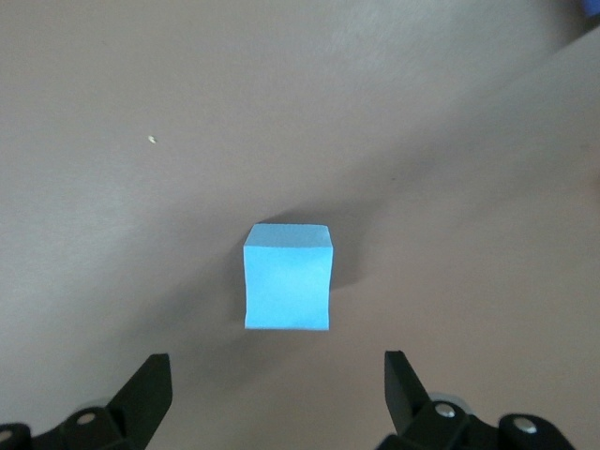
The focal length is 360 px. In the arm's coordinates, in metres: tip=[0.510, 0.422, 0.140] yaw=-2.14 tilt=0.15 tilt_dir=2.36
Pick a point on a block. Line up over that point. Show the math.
Block: at (288, 277)
Spot straight below the gripper: (286, 302)
Offset right in the picture ≈ 0.002 m
Offset up in the picture ≈ 0.015 m
Picture right, in the arm's axes = (cos(yaw), sin(yaw)) = (cos(-2.14), sin(-2.14)) = (-0.539, -0.842)
Picture up, in the arm's axes = (-sin(yaw), cos(yaw)) = (0.842, -0.539)
Move = offset right * picture right + offset up * picture up = 0.002 * (-0.539, -0.842) + 0.015 * (0.842, -0.539) = (0.012, -0.010) m
Target = tip + move = (0.510, 0.422) + (0.012, -0.010) = (0.522, 0.412) m
Distance to move = sqrt(0.012^2 + (-0.010)^2) = 0.016 m
Lined up before the move (within 0.02 m)? 0.016 < 0.02, so yes
